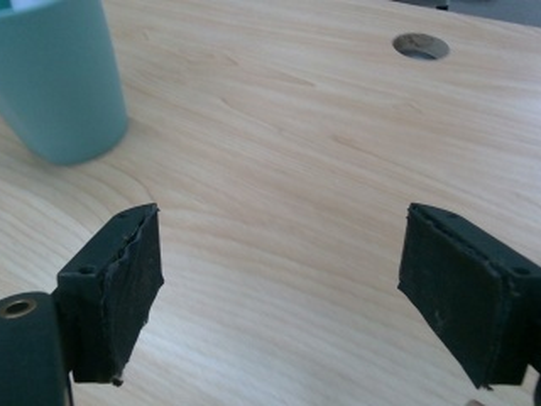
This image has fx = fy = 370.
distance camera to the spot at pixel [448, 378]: 16 cm
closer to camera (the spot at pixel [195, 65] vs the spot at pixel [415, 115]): The spot at pixel [415, 115]
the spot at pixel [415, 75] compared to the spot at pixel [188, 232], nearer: The spot at pixel [188, 232]
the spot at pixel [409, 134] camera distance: 26 cm
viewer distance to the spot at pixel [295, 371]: 16 cm
